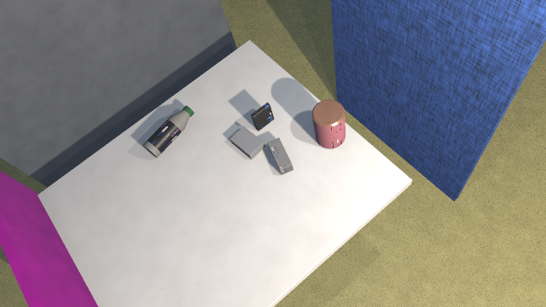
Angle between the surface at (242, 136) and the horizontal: 0 degrees
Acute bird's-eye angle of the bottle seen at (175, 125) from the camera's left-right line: 51 degrees
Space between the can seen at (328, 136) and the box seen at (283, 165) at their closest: 8.1 cm
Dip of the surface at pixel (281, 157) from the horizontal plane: 1 degree
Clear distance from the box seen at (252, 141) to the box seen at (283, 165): 1.2 cm
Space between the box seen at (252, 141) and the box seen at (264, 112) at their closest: 1.9 cm
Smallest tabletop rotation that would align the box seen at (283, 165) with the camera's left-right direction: 68 degrees
